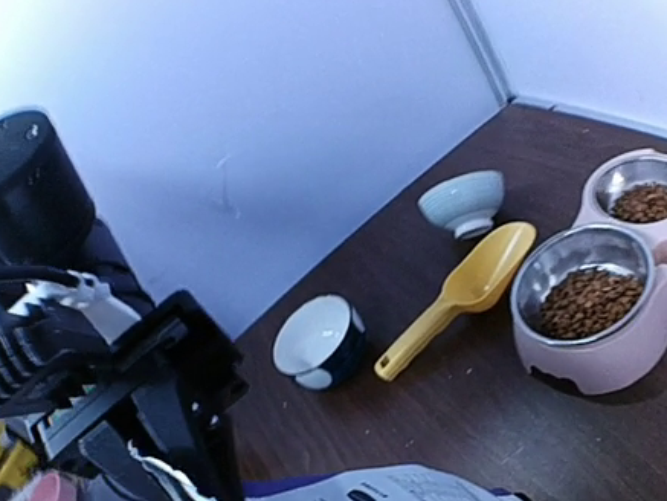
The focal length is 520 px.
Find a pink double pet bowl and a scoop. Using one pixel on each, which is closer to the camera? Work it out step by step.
Pink double pet bowl: pixel (664, 254), depth ≈ 45.2 cm
Scoop: pixel (478, 283), depth ≈ 55.8 cm
Compare the depths: 45.2 < 55.8
Answer: pink double pet bowl
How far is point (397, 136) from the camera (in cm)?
84.0
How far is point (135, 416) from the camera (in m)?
0.19
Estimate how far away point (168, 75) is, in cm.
61.0
